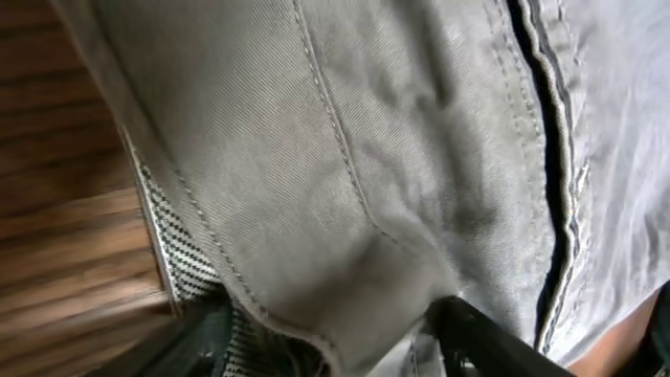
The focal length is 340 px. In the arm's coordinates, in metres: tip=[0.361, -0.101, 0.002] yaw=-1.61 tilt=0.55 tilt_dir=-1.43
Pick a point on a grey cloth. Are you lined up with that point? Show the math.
Grey cloth: pixel (331, 122)
Going straight down, the gripper lands at: (332, 309)
Offset right in the picture ≈ 0.007 m
Offset up in the picture ≈ 0.049 m
Picture right, in the arm's axes = (cos(yaw), sin(yaw)) = (cos(-1.61), sin(-1.61)) = (-0.039, -0.999)
Picture up, in the arm's axes = (-sin(yaw), cos(yaw)) = (0.999, -0.039)
Move = offset right × picture right + offset up × picture up = 0.007 × (-0.039, -0.999) + 0.049 × (0.999, -0.039) = (0.049, -0.009) m
Goal = tip + move = (0.361, -0.101) + (0.049, -0.009) = (0.410, -0.110) m
Distance to move = √(0.049² + (-0.009)²) = 0.050 m
Lined up (within 0.02 m)? 0.050 ≥ 0.02, so no
